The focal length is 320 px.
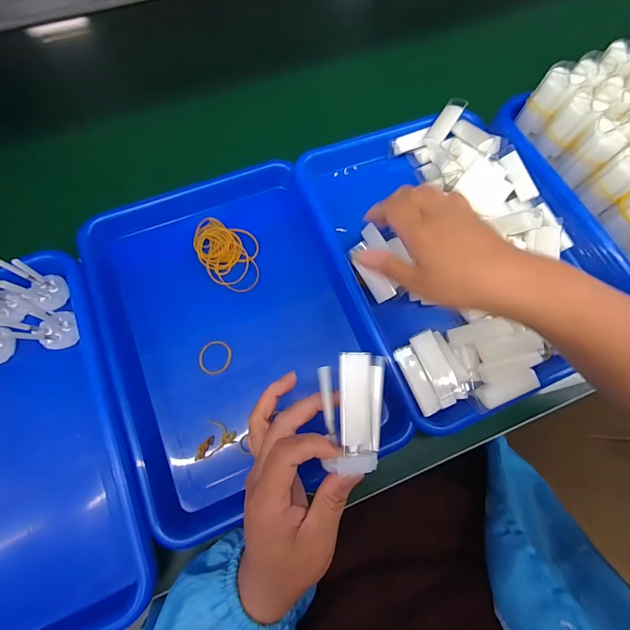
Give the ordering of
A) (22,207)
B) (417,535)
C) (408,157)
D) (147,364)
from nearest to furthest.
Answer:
(417,535) → (147,364) → (408,157) → (22,207)

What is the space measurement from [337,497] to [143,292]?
27.1 centimetres

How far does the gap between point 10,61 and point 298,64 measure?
1086 millimetres

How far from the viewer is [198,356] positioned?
0.330 meters

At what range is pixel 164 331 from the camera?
33.2cm

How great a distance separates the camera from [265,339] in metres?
0.339

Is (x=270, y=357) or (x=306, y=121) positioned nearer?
(x=270, y=357)

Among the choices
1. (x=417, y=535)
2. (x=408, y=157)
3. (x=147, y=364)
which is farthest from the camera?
(x=408, y=157)

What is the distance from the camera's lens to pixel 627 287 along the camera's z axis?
0.319 m

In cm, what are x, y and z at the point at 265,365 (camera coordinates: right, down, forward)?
(-5.1, 5.2, 33.2)

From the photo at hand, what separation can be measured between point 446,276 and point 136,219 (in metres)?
0.322

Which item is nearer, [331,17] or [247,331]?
[247,331]

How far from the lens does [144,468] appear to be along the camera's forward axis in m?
0.280

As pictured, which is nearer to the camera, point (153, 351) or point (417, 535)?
point (417, 535)

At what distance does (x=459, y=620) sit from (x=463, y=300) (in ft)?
0.674

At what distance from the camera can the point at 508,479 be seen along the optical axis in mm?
326

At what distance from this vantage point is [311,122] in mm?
1540

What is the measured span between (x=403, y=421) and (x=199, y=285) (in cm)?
24.9

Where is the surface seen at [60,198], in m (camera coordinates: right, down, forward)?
(-0.604, -0.276, 0.768)

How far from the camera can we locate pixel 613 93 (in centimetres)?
31.3

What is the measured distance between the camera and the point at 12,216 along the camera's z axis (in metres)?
0.664

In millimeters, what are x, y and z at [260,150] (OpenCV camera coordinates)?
(-240, -720, 1418)

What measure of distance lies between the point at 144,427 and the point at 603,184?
49.1 cm
